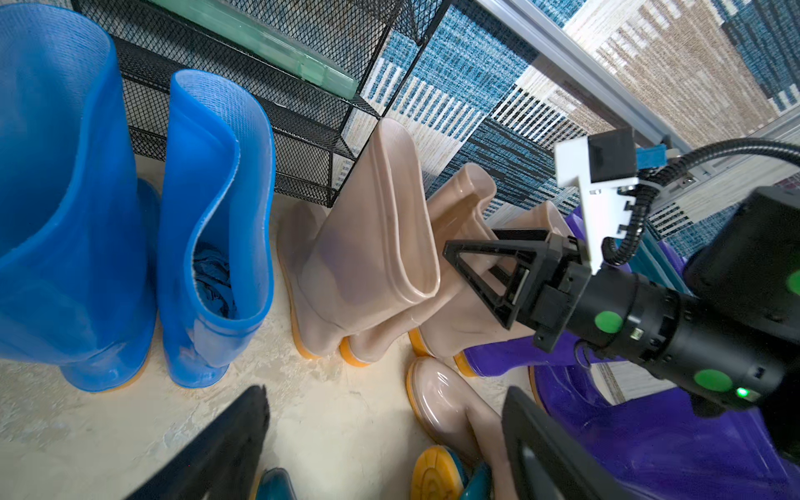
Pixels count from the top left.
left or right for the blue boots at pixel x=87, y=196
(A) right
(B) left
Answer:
B
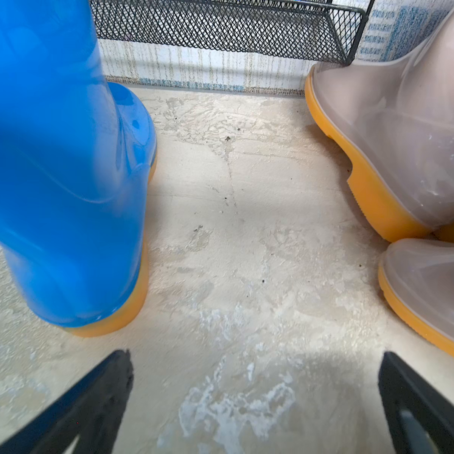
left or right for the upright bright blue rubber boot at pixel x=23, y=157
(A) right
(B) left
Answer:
B
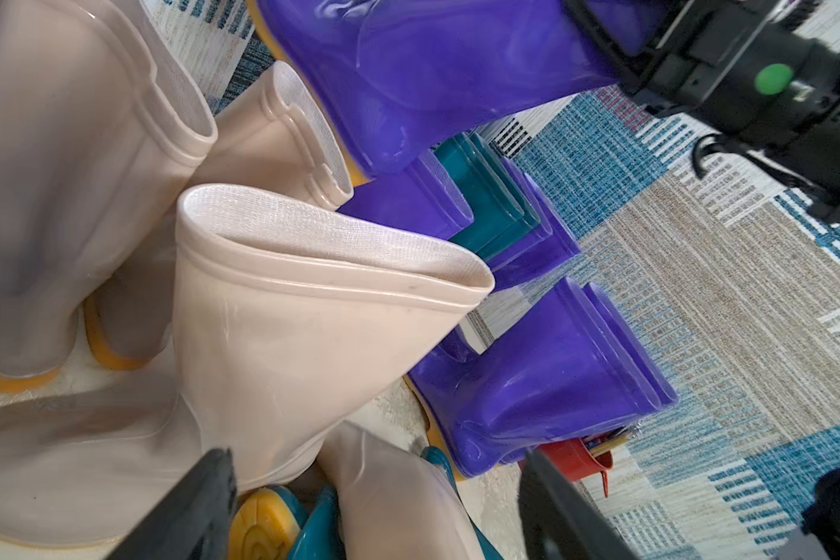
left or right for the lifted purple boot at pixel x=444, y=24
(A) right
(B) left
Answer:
A
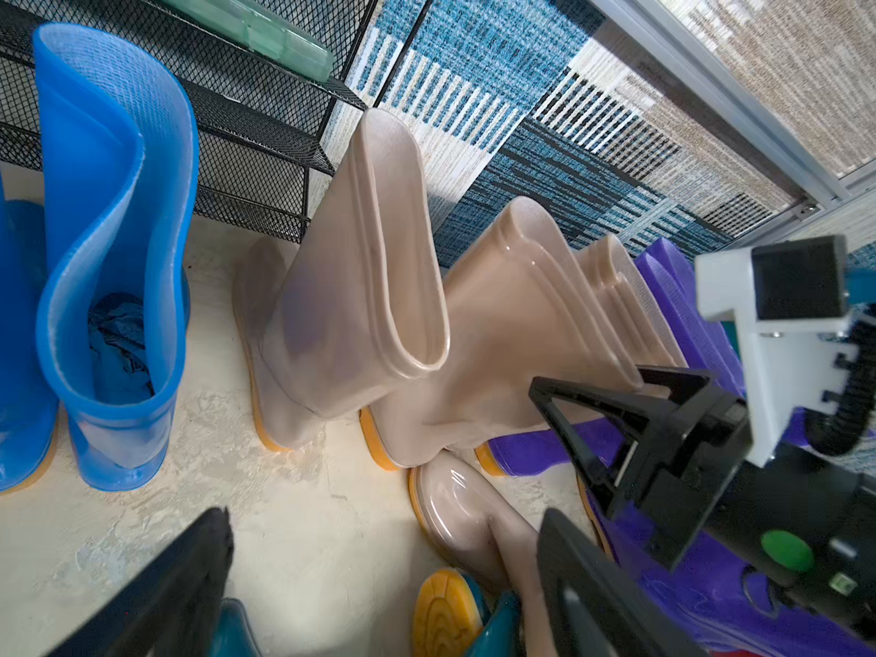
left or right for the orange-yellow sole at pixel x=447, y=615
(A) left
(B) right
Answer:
B
